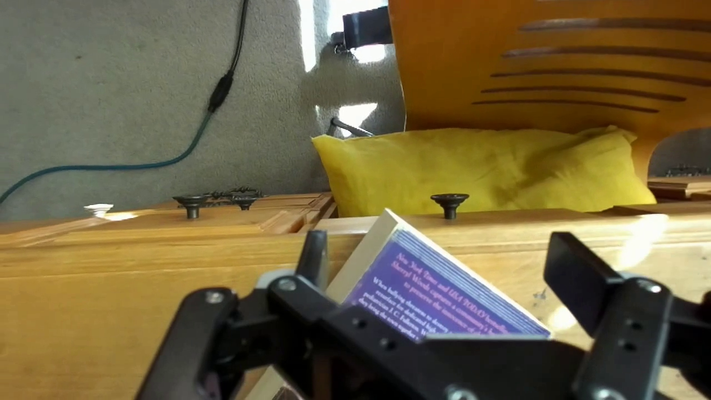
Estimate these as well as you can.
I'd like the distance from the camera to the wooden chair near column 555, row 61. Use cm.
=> about 36.5 cm
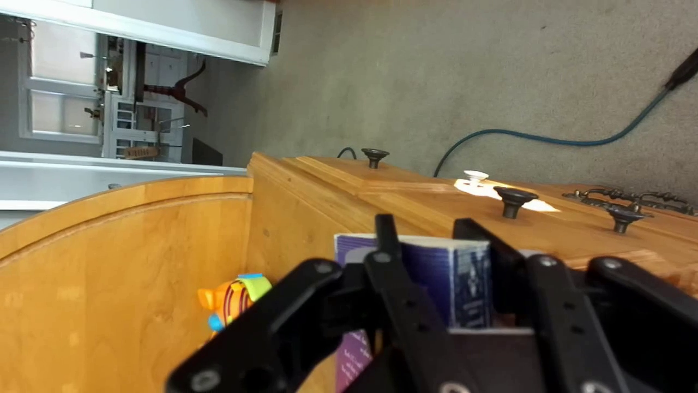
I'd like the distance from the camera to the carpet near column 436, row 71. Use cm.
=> about 130.4 cm
